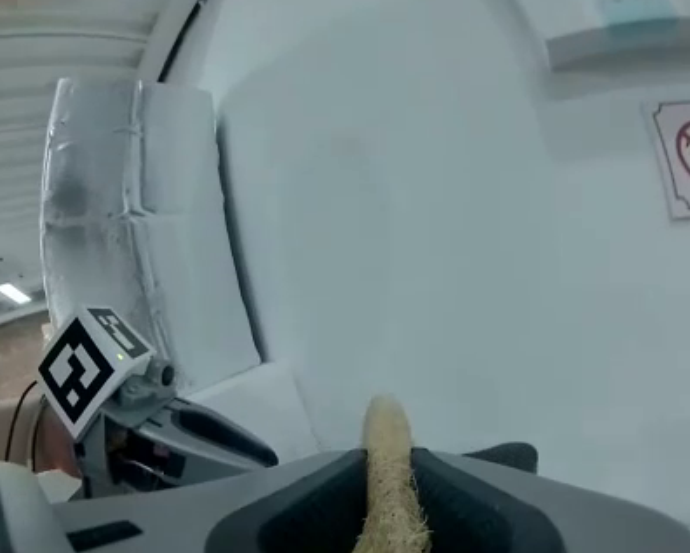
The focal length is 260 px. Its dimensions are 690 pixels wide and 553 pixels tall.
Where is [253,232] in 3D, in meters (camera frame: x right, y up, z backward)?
(-0.184, 0.089, -0.534)

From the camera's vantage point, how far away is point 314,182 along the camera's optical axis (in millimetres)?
419

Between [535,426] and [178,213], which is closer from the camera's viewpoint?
[535,426]

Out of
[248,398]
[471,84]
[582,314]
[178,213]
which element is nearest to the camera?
[582,314]

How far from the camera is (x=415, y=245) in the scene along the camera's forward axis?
1.031 feet

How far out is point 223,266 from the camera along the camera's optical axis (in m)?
0.545

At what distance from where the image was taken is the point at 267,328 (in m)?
0.537

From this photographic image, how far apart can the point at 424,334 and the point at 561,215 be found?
0.205 meters

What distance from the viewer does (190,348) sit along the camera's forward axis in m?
0.464

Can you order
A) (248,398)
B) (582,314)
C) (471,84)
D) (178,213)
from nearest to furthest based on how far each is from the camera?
1. (582,314)
2. (471,84)
3. (248,398)
4. (178,213)

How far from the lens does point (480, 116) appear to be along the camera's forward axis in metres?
0.248

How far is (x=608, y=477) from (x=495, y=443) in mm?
149

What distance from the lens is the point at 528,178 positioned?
22.2 centimetres

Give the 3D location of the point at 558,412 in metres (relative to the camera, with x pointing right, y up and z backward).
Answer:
(0.225, -0.139, -0.199)

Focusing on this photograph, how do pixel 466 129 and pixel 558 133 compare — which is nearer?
pixel 558 133

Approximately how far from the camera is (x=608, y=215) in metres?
0.171

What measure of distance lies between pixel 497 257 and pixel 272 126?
1.504ft

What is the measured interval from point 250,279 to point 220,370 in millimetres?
195

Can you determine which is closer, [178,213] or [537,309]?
[537,309]

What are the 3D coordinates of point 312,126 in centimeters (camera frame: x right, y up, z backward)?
(-5.6, 24.3, -41.4)

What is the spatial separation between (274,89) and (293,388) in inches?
22.90

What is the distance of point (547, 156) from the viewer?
20.7cm

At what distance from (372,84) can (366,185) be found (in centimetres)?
14.6
